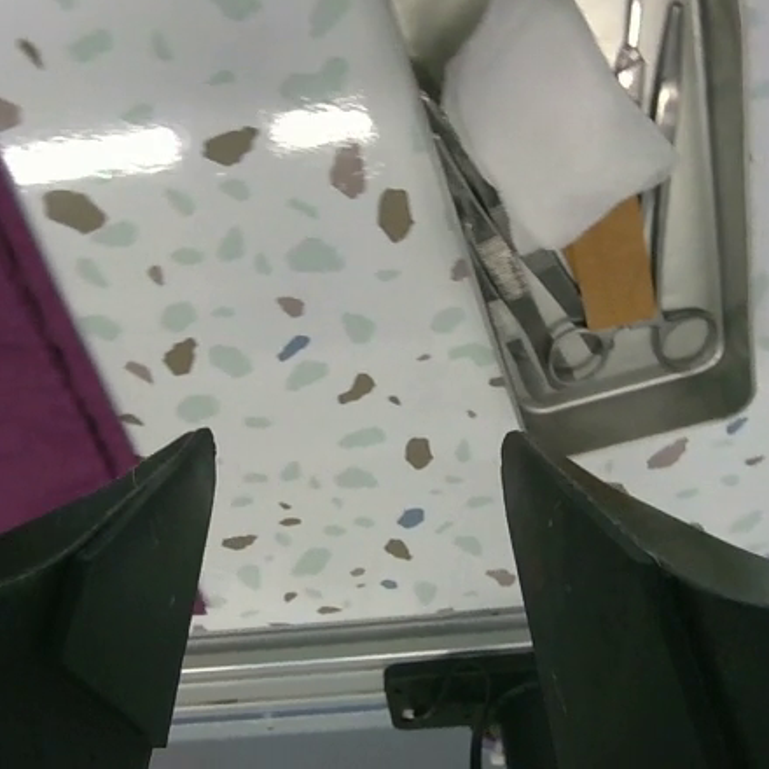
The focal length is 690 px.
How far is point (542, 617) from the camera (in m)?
0.116
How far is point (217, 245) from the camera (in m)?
0.249
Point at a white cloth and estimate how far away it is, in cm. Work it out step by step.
Pixel: (546, 121)
Opposite edges: (480, 23), (605, 212)
Apparent size = √((605 − 480)² + (212 − 23)²) = 227 px
Real size ≈ 6.9 cm
Distance from the camera = focal length × real size / apparent size = 690 × 6.9 / 227 = 21.0 cm
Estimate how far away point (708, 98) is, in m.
0.218
